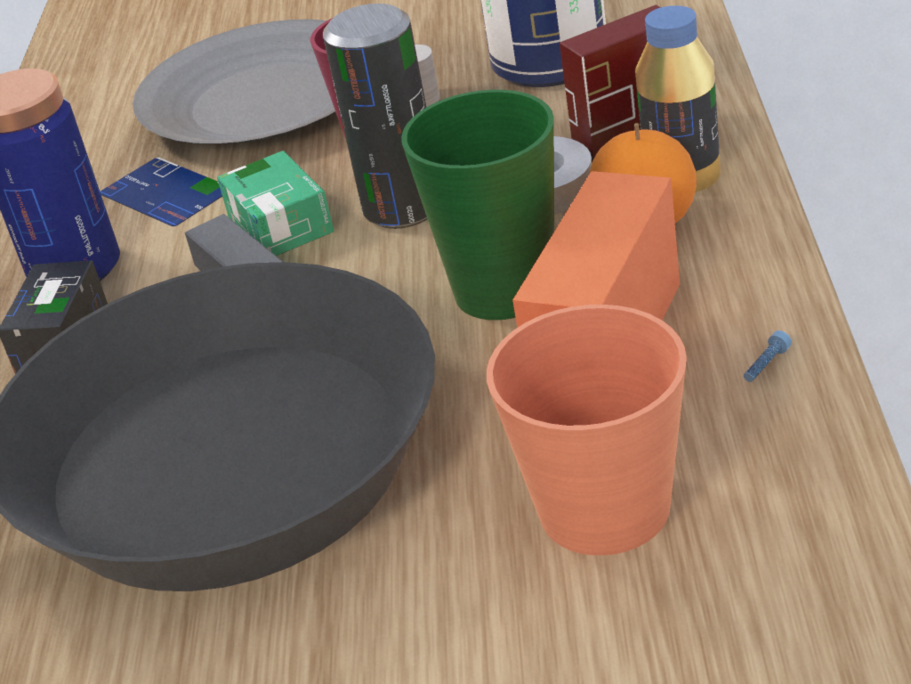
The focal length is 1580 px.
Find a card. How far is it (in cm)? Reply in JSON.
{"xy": [165, 191], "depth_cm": 108.5}
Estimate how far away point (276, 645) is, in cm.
73.3
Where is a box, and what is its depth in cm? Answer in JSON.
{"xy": [276, 203], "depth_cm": 98.8}
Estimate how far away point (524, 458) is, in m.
0.719
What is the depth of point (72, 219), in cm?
97.0
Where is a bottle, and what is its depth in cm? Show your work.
Pixel: (680, 89)
Endpoints: (638, 101), (715, 96)
Size in pixels = √((715 − 638)² + (101 − 96)²) = 77 px
Actual size ≈ 4.6 cm
Depth = focal length × actual size ÷ size in pixels = 1580 × 4.6 ÷ 77 = 94.4 cm
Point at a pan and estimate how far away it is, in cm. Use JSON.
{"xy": [214, 424], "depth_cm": 86.6}
